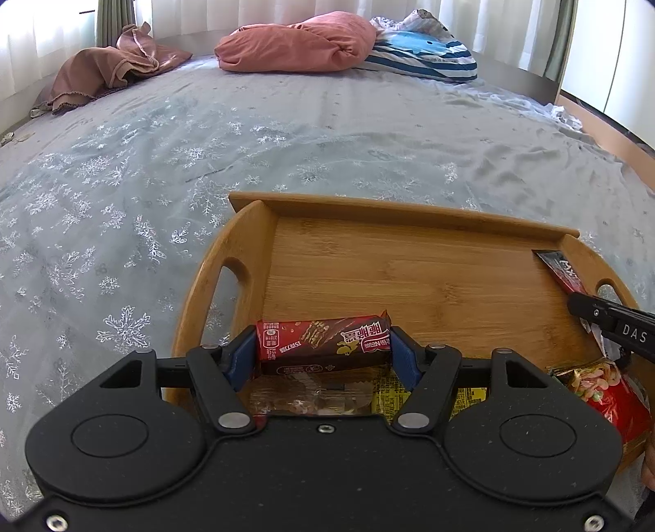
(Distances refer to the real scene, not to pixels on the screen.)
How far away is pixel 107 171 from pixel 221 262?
0.28m

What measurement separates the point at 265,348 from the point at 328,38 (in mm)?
926

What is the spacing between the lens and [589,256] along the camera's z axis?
23.1 centimetres

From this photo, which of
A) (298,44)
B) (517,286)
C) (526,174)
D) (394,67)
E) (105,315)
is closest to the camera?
(105,315)

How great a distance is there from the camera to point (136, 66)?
2.464ft

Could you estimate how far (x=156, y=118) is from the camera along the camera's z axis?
0.44 m

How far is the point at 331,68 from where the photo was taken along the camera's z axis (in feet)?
2.49

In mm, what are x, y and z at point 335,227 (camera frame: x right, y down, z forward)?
(8, -26, 251)

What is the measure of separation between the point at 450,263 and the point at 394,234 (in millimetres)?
52

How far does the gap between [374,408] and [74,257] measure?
0.871 ft

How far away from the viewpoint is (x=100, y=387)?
6.2cm

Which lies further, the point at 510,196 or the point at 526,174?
the point at 526,174

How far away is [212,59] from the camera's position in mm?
1021

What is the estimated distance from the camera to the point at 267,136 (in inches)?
14.83

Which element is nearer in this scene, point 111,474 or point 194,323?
point 111,474

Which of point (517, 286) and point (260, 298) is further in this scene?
point (517, 286)

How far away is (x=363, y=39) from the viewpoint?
802 mm

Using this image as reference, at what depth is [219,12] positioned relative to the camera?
102.7 centimetres

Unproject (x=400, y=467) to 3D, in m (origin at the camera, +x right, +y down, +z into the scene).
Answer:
(0.014, 0.039, 0.046)

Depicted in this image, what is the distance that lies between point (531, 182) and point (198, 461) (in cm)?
51.7

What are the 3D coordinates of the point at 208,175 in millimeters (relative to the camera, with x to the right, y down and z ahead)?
(-126, -89, 303)

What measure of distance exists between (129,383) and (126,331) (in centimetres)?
10.9

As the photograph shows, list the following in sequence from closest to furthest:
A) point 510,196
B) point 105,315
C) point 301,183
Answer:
point 105,315 < point 301,183 < point 510,196
